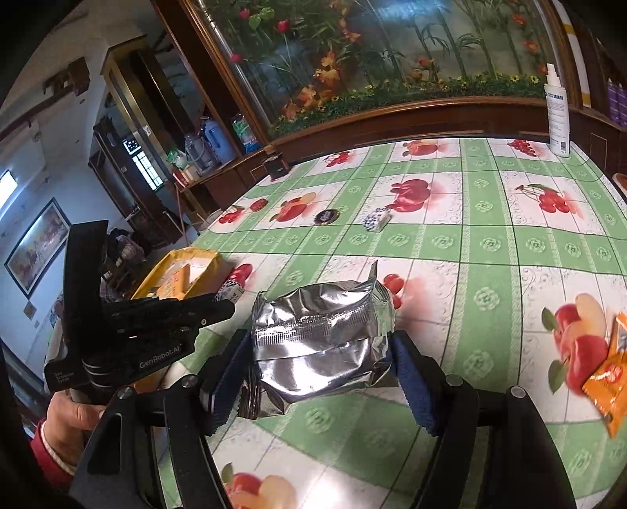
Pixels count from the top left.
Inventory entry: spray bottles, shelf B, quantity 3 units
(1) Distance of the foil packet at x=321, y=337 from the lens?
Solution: Approximately 10.9cm.
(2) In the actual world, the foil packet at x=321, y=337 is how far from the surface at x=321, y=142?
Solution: Approximately 130.9cm.
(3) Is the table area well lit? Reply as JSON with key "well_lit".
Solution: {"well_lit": true}
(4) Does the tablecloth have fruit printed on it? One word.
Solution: Yes
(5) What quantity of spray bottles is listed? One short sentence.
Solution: The listed quantity is 3 units.
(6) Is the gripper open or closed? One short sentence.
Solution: The gripper is closed around a silver packet.
